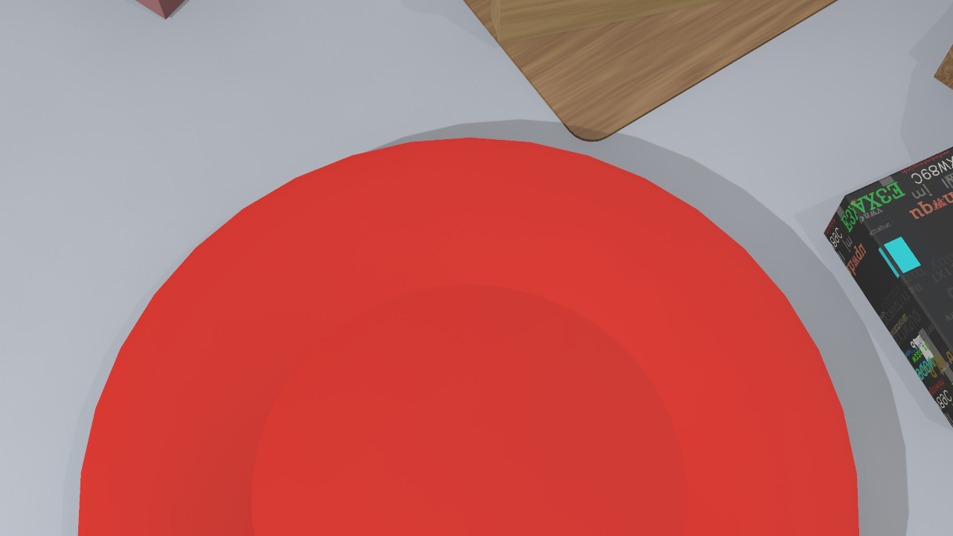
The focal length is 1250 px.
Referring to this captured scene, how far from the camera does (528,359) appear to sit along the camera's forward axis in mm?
429

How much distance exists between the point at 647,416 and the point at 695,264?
0.183 feet

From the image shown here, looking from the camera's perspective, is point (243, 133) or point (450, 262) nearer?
point (450, 262)

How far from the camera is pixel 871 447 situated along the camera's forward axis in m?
0.420

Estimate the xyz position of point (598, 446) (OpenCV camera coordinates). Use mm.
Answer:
(41, 59, 416)

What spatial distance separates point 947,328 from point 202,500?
24.6cm

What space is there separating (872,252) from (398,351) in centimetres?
16.4

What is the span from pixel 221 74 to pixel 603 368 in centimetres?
18.7

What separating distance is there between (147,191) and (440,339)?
0.407ft

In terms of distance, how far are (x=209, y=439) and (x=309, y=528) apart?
4.4cm

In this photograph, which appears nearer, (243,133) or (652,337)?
(652,337)

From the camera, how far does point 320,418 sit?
420 mm

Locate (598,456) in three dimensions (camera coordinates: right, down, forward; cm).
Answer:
(4.0, 6.2, 41.4)

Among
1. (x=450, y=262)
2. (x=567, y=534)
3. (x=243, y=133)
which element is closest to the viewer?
(x=567, y=534)

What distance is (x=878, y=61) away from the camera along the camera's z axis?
1.587 ft

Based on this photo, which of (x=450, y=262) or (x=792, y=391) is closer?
(x=792, y=391)

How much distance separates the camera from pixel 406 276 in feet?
1.443

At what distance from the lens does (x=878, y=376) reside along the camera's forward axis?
43.0 cm

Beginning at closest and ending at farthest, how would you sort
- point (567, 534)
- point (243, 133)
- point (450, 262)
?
point (567, 534) → point (450, 262) → point (243, 133)

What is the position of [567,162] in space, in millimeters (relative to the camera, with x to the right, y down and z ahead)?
(33, -38, 447)

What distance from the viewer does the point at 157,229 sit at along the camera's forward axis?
1.490ft

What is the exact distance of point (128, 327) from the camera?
43.8 centimetres

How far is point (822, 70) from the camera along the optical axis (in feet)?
1.581
